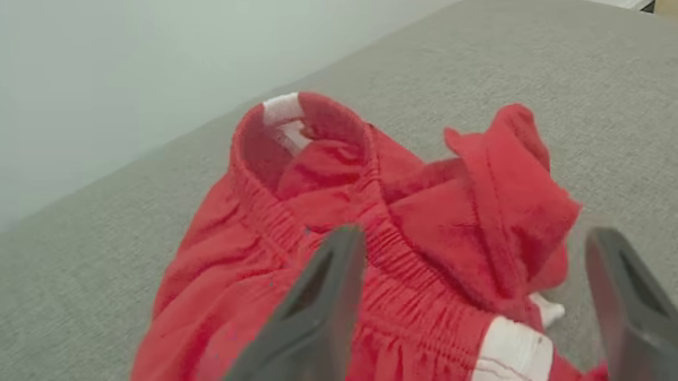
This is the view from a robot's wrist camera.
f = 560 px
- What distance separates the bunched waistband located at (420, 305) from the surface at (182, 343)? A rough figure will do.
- 77 millimetres
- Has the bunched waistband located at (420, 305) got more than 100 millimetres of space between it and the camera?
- Yep
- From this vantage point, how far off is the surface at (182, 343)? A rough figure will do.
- 189 millimetres
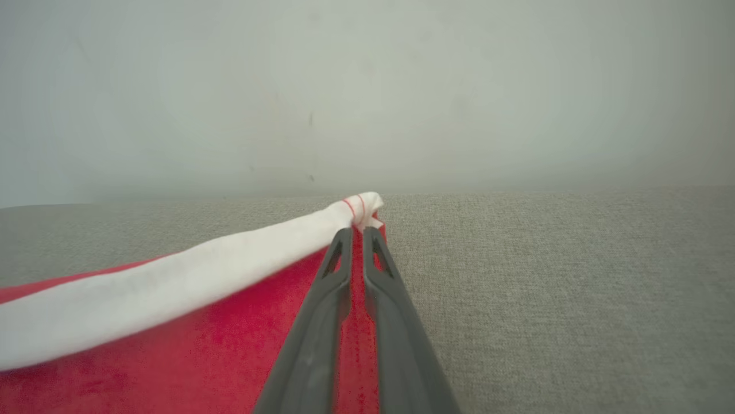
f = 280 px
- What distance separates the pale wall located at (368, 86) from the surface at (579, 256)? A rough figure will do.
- 242 millimetres
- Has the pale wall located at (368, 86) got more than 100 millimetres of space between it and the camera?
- Yep
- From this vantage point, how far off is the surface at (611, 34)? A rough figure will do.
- 239 millimetres
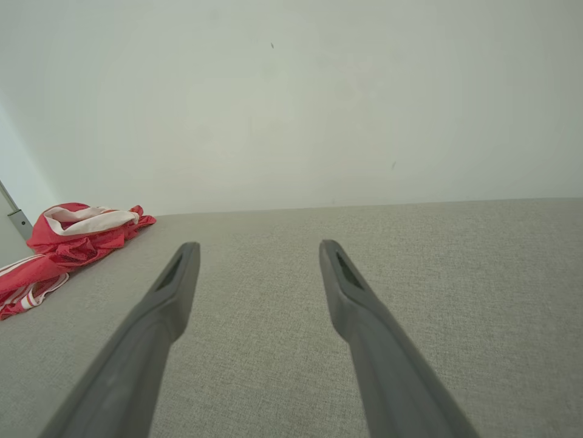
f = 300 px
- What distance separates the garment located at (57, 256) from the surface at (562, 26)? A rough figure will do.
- 757 millimetres
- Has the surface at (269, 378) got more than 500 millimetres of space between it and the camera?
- Nope
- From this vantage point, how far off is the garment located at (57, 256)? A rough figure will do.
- 404 millimetres
